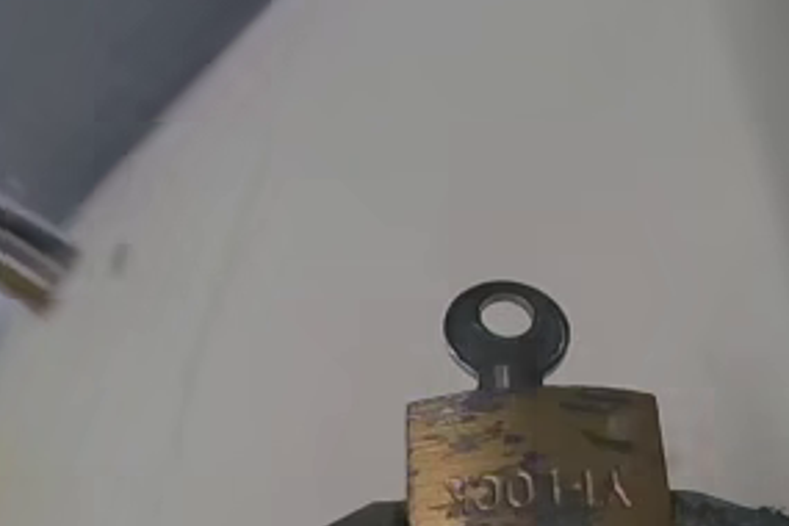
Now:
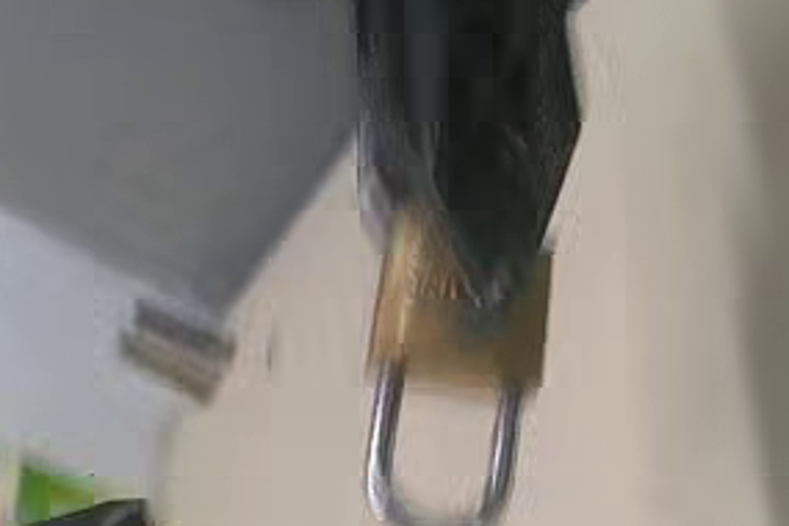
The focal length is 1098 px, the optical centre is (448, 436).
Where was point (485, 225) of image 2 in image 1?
moved
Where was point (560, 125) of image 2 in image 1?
moved
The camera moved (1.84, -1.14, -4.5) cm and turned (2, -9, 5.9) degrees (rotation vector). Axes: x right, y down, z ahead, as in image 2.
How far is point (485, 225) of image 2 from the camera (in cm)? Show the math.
In image 1: it moved, so can't triangulate
Estimated depth ≈ 12.8 cm
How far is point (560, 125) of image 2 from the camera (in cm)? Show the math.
In image 1: it moved, so can't triangulate
Estimated depth ≈ 13.5 cm
